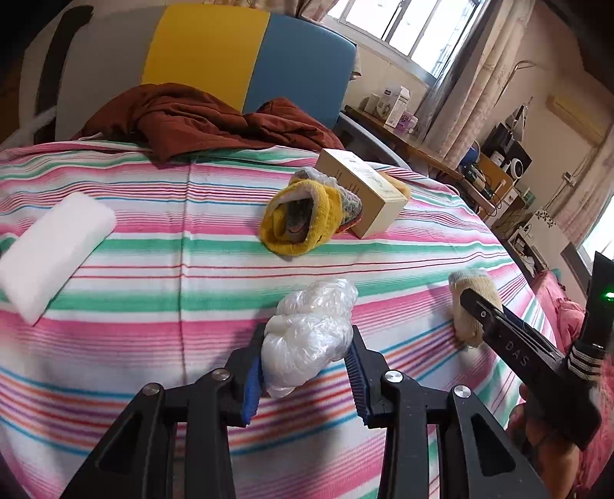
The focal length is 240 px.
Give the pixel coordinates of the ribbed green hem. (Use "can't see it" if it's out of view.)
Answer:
can't see it
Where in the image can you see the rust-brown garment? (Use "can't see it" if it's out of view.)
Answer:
(x=199, y=118)
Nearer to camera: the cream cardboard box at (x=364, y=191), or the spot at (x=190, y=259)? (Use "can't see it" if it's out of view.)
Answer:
the spot at (x=190, y=259)
